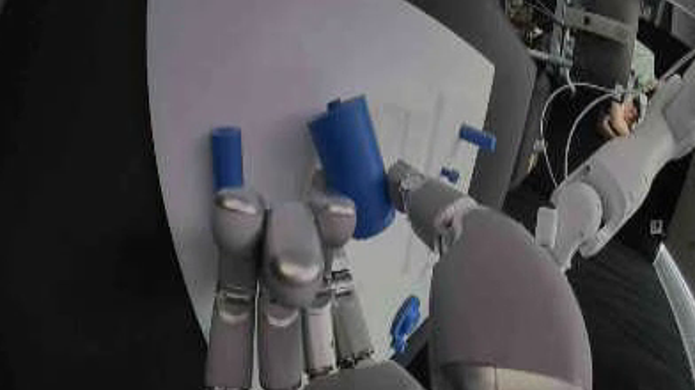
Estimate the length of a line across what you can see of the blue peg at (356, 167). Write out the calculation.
True size ~ 3.2 cm
Opposite edges: (324, 176), (381, 161)
Size in the image = sqrt((381 - 324)**2 + (176 - 161)**2) = 59 px
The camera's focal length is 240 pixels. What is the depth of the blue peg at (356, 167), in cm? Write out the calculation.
Depth = focal length * true size / size in the image = 240 * 3.2 / 59 = 13.0 cm
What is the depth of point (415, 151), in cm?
22.1
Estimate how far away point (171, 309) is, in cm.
10.5
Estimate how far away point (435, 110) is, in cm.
22.2
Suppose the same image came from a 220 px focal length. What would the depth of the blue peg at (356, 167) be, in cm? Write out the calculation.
Depth = focal length * true size / size in the image = 220 * 3.2 / 59 = 11.9 cm
